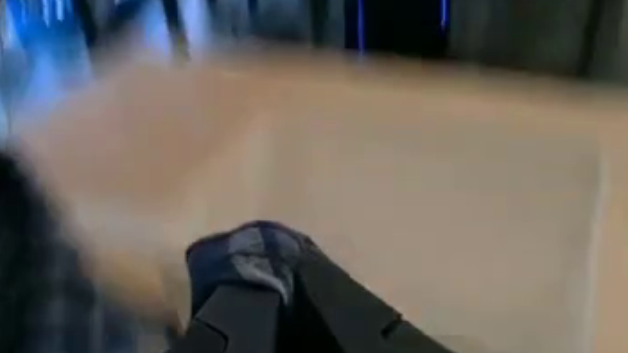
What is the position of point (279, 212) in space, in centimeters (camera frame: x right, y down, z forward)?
(-4.6, 4.5, 73.1)

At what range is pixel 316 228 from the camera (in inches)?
28.70

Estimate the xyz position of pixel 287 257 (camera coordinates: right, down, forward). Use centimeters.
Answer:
(-0.5, 1.3, 9.8)

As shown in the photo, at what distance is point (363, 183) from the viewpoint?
2.392 ft

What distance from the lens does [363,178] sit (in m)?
0.73

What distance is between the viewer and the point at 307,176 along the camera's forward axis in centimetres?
74.4

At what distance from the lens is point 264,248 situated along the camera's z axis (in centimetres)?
10.1

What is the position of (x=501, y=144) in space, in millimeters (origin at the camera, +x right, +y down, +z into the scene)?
(203, -36, 680)

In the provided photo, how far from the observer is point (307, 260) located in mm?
97

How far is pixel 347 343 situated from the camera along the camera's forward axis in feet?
0.23

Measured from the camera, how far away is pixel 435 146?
69.7 centimetres

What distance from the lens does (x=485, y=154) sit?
0.67 meters
